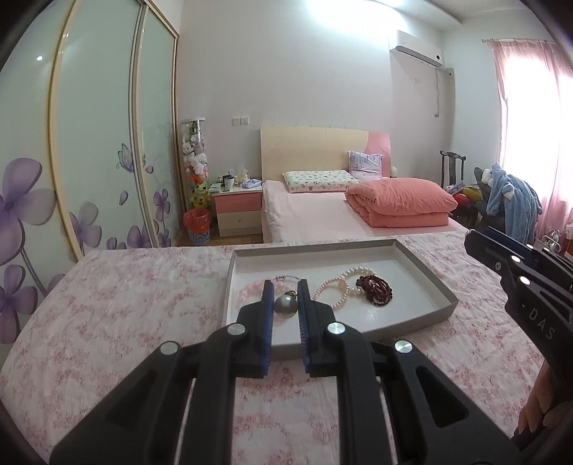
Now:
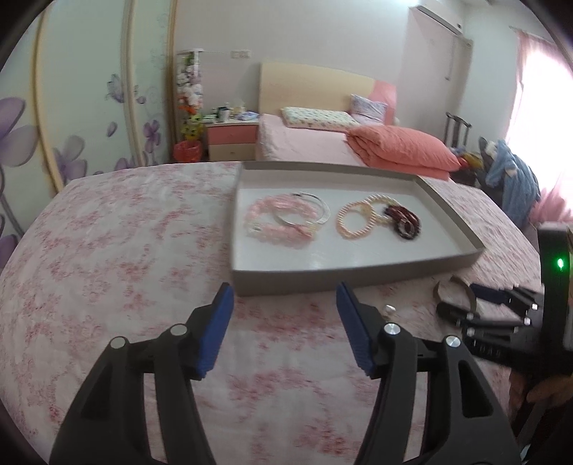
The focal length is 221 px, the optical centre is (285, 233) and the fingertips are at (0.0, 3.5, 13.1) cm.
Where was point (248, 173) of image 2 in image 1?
[240, 260]
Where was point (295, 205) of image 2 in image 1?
[278, 287]
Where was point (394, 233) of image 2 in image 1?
[366, 302]
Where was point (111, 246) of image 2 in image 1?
[131, 318]
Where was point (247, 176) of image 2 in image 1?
[239, 263]
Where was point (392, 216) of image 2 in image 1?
[364, 287]
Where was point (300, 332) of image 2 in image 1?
[273, 389]
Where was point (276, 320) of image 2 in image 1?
[256, 380]
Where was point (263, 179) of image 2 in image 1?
[253, 264]
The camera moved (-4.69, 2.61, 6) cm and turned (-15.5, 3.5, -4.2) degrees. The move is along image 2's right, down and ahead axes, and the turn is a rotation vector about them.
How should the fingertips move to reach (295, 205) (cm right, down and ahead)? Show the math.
In image 1: (278, 287)
Lens distortion: small
Corrected for the turn = (278, 287) rotated by (15.5, -3.5, 4.2) degrees = (263, 225)
Shift in x = 263 − 295 = -32 px
Pixels from centre = 263 − 285 = -22 px
Depth = (focal length × move right − pixels from centre × move ahead) / shift = (221 × (-4.69) − (-22) × 6) / (-32) = (-1036.49 − (-132)) / (-32) = -904.49 / (-32) = 28.3 cm
Right of the camera = (x − centre x) × depth / focal length = (295 − 285) × 28.3 / 221 = 1.3 cm
Down from the camera = (y − centre y) × depth / focal length = (205 − 233) × 28.3 / 221 = -3.6 cm
Offset = (right, down, depth) − fingertips = (1.3, -3.6, 28.3) − (0.0, 3.5, 13.1) = (1.3, -7.1, 15.2) cm
Between the fingers? no
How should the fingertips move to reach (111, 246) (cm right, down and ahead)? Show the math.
In image 1: (131, 318)
Lens distortion: too large to triangulate
Depth ≈ 20.6 cm
Right of the camera ≈ -21.1 cm
Down from the camera ≈ 1.6 cm
Offset = (right, down, depth) − fingertips = (-21.1, 1.6, 20.6) − (0.0, 3.5, 13.1) = (-21.1, -1.9, 7.5) cm
Between the fingers? no
